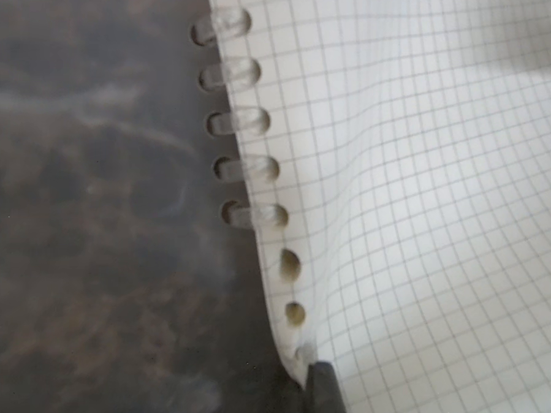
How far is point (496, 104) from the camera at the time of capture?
0.118m

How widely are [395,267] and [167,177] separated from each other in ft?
0.201

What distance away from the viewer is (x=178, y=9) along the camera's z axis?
0.094m

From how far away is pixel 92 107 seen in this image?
0.291 ft

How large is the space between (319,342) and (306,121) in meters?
0.050

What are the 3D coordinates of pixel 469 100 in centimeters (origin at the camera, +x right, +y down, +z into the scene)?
(5.7, -2.9, 11.5)

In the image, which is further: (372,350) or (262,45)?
(372,350)

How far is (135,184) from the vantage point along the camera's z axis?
0.303 ft

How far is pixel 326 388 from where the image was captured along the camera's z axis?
0.292 ft

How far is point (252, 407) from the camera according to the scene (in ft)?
0.338

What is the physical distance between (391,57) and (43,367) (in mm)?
103

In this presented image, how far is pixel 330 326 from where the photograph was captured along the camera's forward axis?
10.5 cm

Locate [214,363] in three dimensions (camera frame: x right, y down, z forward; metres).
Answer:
(-0.013, 0.033, 0.100)

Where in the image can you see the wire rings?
[231, 118]

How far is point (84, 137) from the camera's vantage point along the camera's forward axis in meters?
0.089

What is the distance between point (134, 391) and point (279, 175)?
52mm

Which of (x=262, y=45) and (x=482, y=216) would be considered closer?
(x=262, y=45)

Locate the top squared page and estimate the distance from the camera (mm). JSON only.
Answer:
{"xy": [481, 233], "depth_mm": 111}
